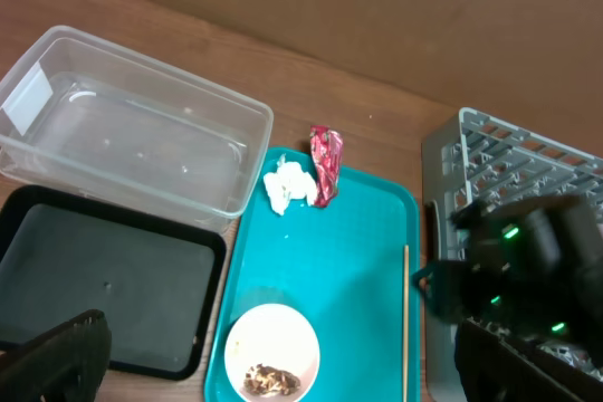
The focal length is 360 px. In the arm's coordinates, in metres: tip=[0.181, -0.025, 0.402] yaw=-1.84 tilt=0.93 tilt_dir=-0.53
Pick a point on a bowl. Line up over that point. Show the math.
Bowl: pixel (273, 340)
Going straight down, the gripper lands at: (174, 359)
Offset right in the image ~ 0.122 m
Offset up in the image ~ 0.025 m
Image right, in the arm's axes = (cos(yaw), sin(yaw)) = (cos(-1.84), sin(-1.84)) = (-0.266, -0.964)
Image up, in the arm's axes = (-sin(yaw), cos(yaw)) = (0.964, -0.266)
Move = offset right * image right + offset up * image up = 0.122 * (-0.266, -0.964) + 0.025 * (0.964, -0.266) = (-0.008, -0.124) m
Target = tip + move = (0.181, -0.025) + (-0.008, -0.124) = (0.173, -0.149) m
Distance to move = sqrt((-0.008)**2 + (-0.124)**2) = 0.124 m
Lined up already (within 0.02 m)? 0.124 >= 0.02, so no
